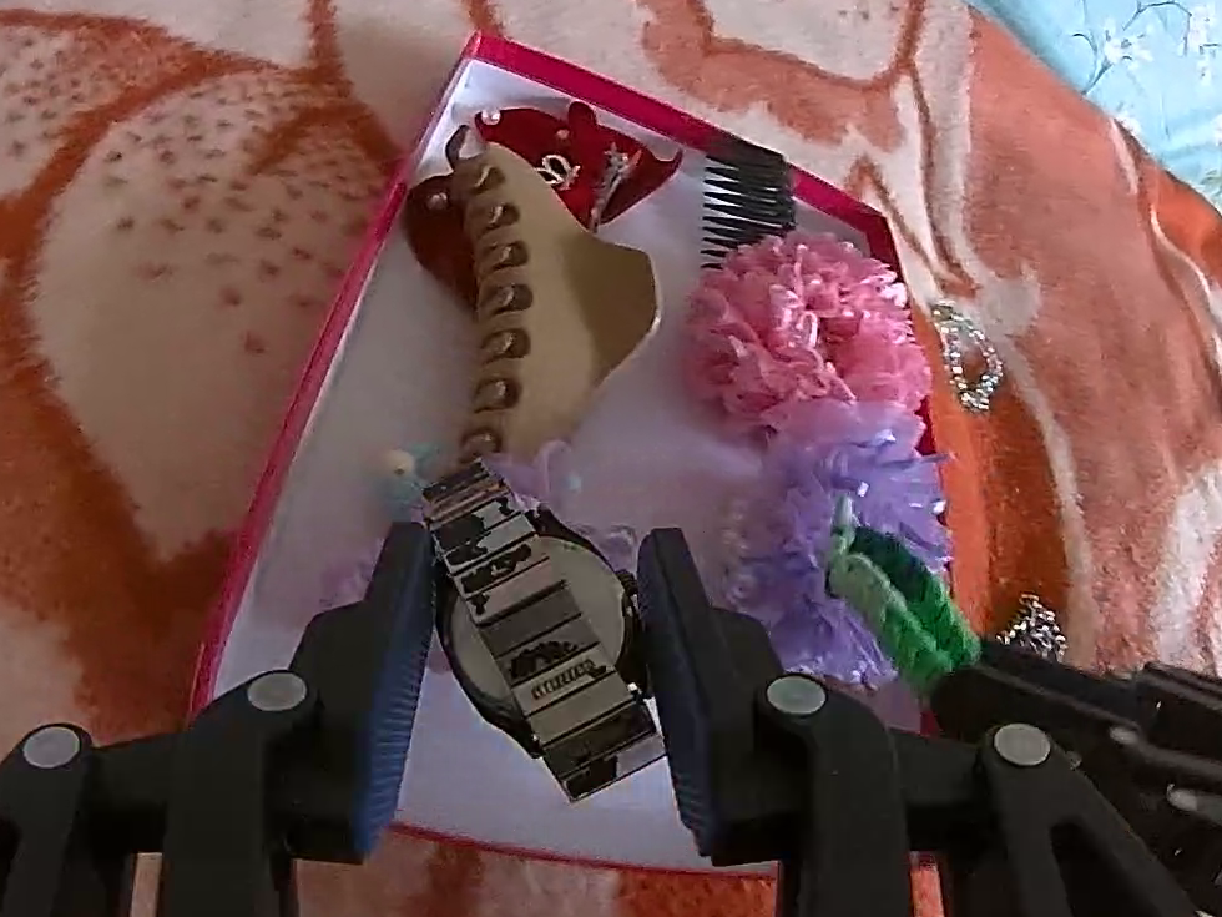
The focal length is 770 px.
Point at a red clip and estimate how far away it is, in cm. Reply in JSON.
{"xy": [584, 156], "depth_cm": 29.5}
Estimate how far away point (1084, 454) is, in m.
0.348
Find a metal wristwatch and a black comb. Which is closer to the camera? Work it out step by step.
Metal wristwatch: pixel (533, 620), depth: about 10.7 cm
Black comb: pixel (745, 196), depth: about 31.6 cm
Depths: 10.7 < 31.6
Answer: metal wristwatch
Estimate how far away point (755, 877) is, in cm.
17.2
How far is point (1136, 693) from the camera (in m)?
0.138
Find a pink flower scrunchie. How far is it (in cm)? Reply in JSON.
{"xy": [796, 318], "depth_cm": 23.8}
